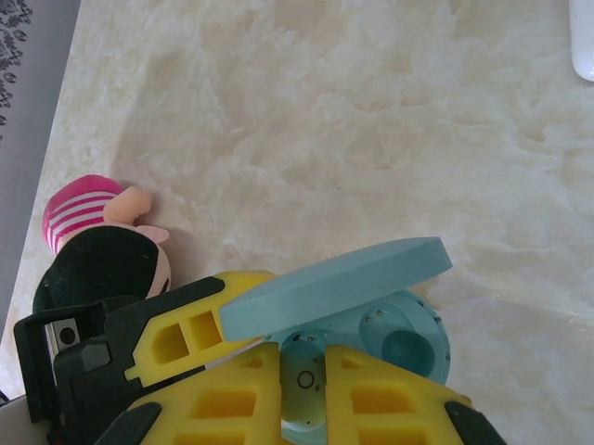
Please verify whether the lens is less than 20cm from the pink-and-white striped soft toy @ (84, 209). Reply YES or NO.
NO
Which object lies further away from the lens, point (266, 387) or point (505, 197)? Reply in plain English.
Depth comparison of point (266, 387) and point (505, 197): the farther is point (505, 197).
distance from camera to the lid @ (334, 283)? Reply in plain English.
The scene depth at the lid @ (334, 283) is 7.5cm.
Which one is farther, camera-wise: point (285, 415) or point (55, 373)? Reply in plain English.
In this photo, of point (285, 415) and point (55, 373), the more distant one is point (55, 373).
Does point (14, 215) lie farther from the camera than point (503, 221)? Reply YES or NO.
YES
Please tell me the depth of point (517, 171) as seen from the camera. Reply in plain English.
The estimated depth of point (517, 171) from the camera is 20.4cm.
